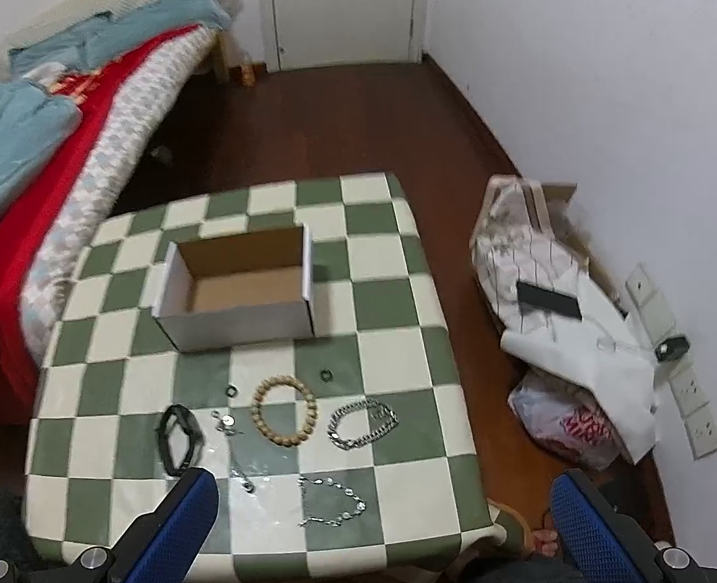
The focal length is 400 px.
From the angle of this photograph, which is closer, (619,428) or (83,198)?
(619,428)

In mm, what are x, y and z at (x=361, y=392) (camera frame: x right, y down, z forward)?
(3, 109, 423)

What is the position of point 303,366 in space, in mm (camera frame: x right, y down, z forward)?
(-62, 84, 444)

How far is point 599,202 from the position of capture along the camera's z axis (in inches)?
34.43

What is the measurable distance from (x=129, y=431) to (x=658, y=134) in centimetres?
104.8

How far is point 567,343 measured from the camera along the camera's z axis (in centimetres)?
69.5

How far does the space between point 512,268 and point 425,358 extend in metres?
0.495

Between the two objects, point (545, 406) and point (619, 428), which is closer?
point (619, 428)

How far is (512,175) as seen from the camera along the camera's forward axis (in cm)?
136.0

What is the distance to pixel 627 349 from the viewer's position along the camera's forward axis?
663 millimetres

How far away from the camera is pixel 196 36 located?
142.5cm

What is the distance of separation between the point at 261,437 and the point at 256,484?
0.166ft

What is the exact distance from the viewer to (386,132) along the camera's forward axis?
1.621 metres

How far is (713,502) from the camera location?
1.517ft

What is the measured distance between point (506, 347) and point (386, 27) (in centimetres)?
213.2

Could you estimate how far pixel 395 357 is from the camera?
0.448 metres

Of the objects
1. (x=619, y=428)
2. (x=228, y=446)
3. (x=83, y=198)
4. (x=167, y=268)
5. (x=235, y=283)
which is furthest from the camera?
(x=83, y=198)

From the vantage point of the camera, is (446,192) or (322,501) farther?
(446,192)

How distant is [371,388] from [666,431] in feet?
2.320

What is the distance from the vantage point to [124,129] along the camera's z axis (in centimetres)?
87.9

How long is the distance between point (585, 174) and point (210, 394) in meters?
1.016

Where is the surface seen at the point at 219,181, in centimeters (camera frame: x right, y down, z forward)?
(-52.6, -42.9, 142.5)

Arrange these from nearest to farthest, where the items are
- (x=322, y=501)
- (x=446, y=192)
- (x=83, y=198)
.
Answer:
(x=322, y=501)
(x=83, y=198)
(x=446, y=192)
